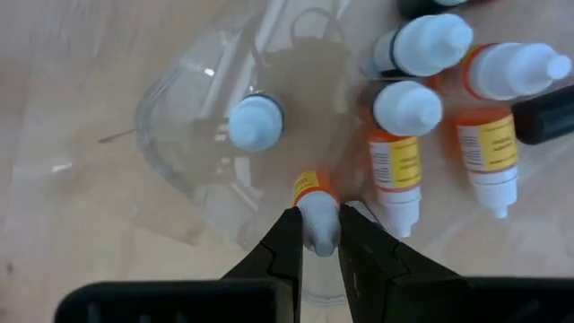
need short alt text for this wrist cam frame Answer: Gripper over small capped bottles
Depth check: which is nearer the camera, the orange bottle at pixel x=314, y=208 or the spot at pixel x=245, y=83? Answer: The orange bottle at pixel x=314, y=208 is the nearer one.
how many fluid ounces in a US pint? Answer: 16 fluid ounces
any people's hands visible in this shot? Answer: No, there are no hands in view.
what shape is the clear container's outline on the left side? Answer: It has a rounded, curved edge.
